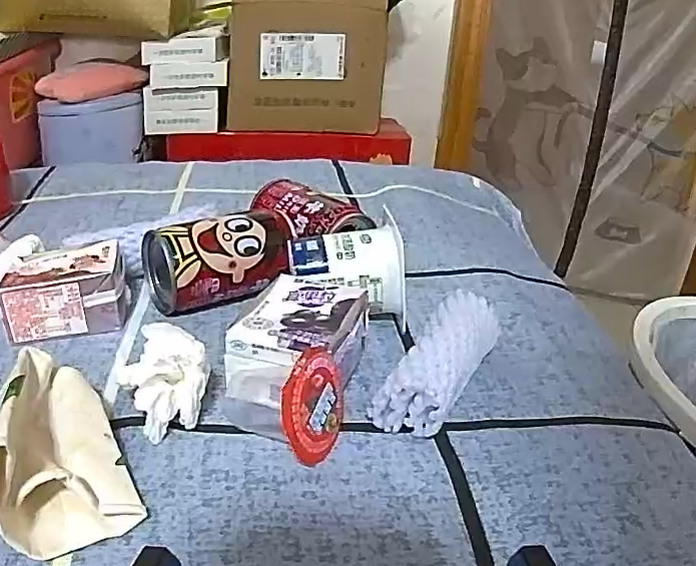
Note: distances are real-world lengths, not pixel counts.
1. Please estimate how far the spot at pixel 659,47 lies from the spot at pixel 254,49. No need to be exact.
Approximately 1036 millimeters
2. Estimate the distance from the camera to the spot at pixel 398,160. No need to be exact.
Approximately 1016 millimeters
3. Is the camera more than 650 millimeters away from the spot at pixel 254,49?
Yes
4. Quick one: depth of the spot at pixel 597,350? No need to be exact.
Approximately 361 millimeters
5. How far does the camera sit from the spot at pixel 390,279? No need to be exact.
Approximately 343 millimeters
